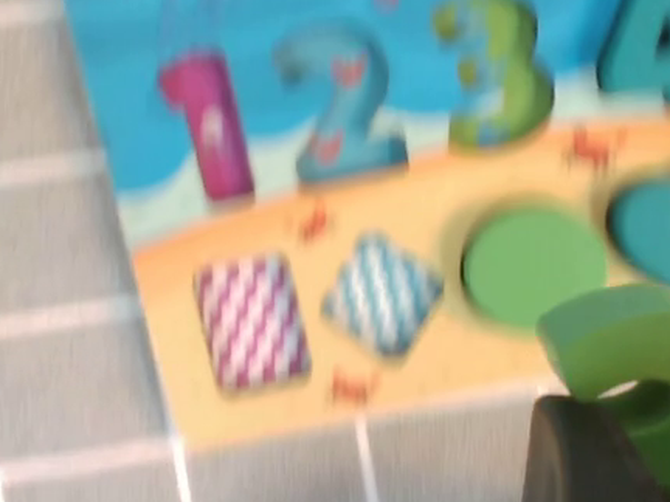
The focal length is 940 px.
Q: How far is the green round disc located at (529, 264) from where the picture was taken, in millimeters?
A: 226 mm
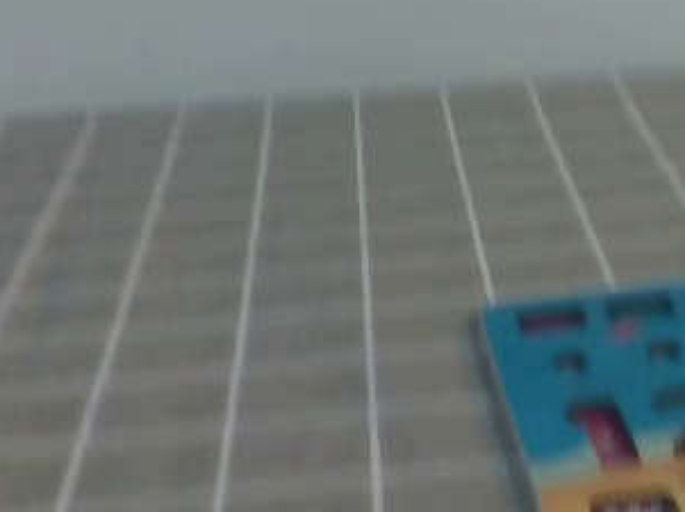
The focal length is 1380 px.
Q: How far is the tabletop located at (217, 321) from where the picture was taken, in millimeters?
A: 532 mm
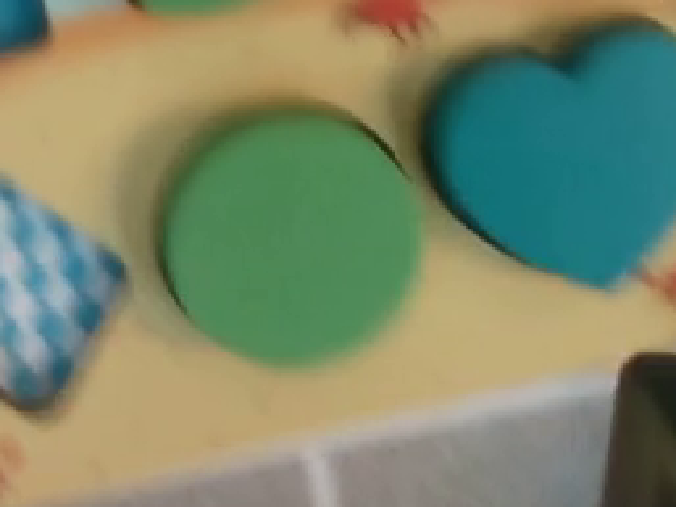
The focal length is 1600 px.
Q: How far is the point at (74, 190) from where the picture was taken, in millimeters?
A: 207 mm
